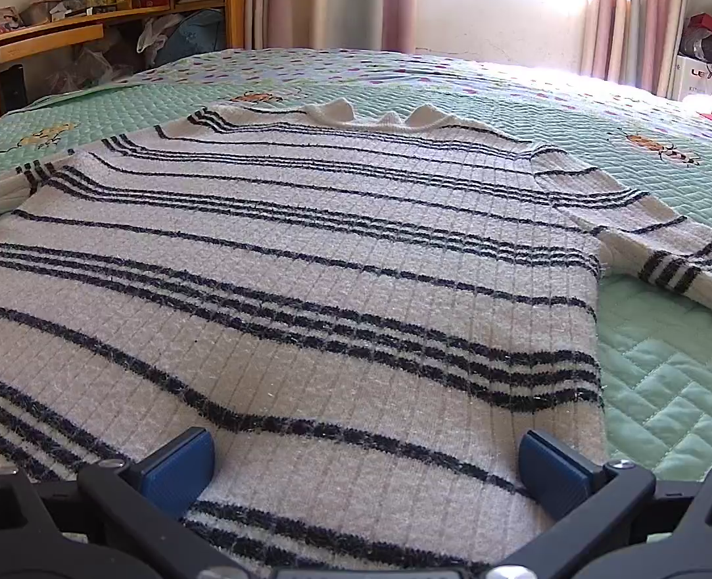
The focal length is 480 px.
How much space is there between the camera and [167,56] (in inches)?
77.69

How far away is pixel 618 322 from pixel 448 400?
0.112 meters

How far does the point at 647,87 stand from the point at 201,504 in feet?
7.959

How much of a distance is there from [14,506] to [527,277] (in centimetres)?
21.1

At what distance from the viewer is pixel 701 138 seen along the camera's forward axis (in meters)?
0.769

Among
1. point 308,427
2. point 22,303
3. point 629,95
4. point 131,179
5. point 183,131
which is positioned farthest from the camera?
point 629,95

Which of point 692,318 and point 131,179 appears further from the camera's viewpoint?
point 131,179

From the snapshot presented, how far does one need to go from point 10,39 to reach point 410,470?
1838 millimetres

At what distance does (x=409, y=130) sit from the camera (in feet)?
1.448

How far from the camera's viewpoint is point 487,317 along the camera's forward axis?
0.191m

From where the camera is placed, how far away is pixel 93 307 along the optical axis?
0.187 meters

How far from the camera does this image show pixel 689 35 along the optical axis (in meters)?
1.613

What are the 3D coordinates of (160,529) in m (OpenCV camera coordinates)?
(-0.031, 0.037, 0.066)

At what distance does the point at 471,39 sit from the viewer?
208.3 cm

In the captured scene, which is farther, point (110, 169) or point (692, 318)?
point (110, 169)

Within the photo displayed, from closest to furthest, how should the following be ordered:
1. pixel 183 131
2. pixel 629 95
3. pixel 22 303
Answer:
pixel 22 303 → pixel 183 131 → pixel 629 95

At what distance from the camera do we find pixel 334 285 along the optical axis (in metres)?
0.208

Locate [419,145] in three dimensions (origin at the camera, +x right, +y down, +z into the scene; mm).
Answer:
(54, -124, 409)

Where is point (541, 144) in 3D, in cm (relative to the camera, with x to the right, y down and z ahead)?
(16.7, -13.4, 41.2)

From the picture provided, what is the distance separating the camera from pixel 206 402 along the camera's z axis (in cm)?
15.2

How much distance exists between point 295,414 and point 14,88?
1901 mm

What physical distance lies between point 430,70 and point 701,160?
26.82 inches

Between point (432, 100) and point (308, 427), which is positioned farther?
point (432, 100)
